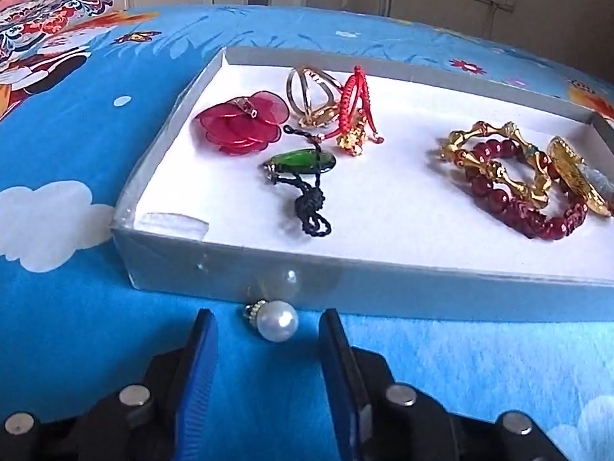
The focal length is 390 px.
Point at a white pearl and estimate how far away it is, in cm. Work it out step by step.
Location: (275, 319)
Opposite edges: (255, 321), (297, 321)
Span in the image = 297 − 255 = 42 px
Actual span ≈ 1.4 cm
Distance = focal length × actual span ÷ span in the image = 390 × 1.4 ÷ 42 = 13.0 cm
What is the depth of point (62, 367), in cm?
11.8
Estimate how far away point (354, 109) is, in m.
0.198
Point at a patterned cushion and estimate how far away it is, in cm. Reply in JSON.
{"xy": [10, 35], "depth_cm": 49.1}
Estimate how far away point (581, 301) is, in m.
0.116
